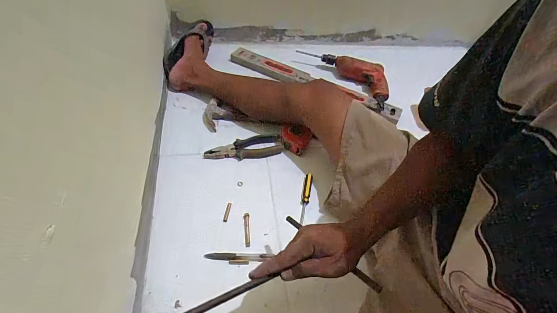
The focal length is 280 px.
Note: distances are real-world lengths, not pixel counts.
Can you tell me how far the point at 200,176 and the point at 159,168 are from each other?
0.310ft

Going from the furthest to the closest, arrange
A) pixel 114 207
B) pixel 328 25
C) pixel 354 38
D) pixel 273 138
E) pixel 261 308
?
pixel 354 38 > pixel 328 25 > pixel 114 207 > pixel 273 138 > pixel 261 308

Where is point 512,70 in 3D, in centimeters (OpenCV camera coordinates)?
(21.0, -7.7, 25.1)

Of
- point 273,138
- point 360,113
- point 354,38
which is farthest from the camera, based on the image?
point 354,38

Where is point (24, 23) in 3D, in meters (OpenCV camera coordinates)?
(-0.551, -0.288, 0.611)

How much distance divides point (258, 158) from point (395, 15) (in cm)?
77.3

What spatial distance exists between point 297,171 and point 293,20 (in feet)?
1.790

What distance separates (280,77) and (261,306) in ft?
2.100

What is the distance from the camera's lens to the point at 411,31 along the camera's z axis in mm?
1085

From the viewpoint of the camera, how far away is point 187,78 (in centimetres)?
80.9

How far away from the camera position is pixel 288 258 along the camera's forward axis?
1.215 ft

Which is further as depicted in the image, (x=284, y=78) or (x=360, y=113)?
(x=284, y=78)

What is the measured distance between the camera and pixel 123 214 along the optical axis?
32.90 inches

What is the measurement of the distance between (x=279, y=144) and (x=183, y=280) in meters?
0.362

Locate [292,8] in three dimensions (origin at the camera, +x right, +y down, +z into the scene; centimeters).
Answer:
(4.2, -43.7, 83.0)

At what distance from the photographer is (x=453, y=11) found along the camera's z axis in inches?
42.03

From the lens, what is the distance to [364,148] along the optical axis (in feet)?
1.875

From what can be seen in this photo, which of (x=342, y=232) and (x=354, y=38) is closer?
(x=342, y=232)

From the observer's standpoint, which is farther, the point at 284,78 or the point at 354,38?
the point at 354,38

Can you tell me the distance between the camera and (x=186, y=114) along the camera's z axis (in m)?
0.774

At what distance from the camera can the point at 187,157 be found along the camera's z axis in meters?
0.682

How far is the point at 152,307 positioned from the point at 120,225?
0.433 metres

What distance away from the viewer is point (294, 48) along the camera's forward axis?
40.53 inches
